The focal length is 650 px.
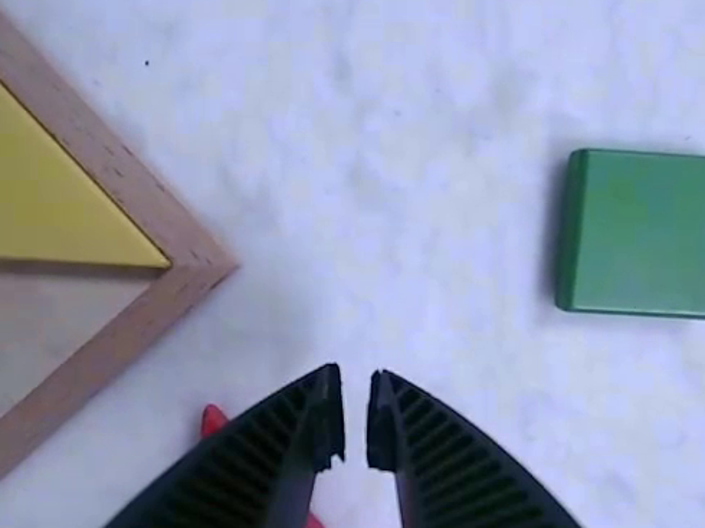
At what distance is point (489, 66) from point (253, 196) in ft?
0.193

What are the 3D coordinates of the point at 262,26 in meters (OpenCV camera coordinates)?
(-0.019, -0.050, 0.142)

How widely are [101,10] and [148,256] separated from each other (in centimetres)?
5.3

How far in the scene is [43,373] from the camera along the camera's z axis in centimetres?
14.7

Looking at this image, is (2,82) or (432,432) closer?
(432,432)

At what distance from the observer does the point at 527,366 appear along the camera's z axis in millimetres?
149

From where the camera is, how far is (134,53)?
142 millimetres

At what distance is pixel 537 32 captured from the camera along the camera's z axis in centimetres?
14.2

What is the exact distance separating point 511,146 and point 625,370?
59 millimetres

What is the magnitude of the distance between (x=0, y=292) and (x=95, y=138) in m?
0.042

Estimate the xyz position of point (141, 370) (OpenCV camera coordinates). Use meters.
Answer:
(-0.048, 0.024, 0.149)

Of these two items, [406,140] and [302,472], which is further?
[406,140]

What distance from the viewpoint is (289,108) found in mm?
143

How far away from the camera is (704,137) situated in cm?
14.4

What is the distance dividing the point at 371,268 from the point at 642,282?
0.193 feet

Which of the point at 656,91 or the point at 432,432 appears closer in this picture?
the point at 432,432

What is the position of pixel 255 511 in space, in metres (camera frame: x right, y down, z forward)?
(-0.014, 0.035, 0.090)

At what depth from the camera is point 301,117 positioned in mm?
144

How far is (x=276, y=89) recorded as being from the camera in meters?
0.143

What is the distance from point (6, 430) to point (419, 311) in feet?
0.308

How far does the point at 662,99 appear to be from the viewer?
0.143 m
